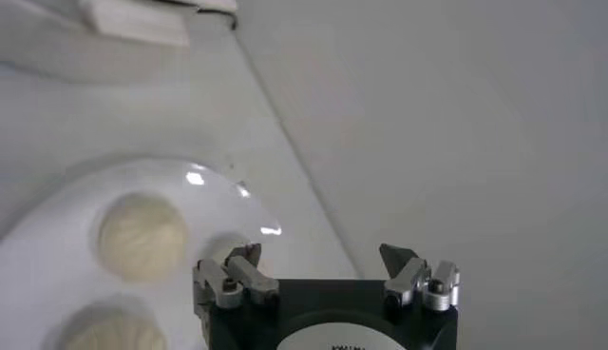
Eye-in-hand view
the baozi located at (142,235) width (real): 8 centimetres
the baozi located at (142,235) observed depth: 32 centimetres
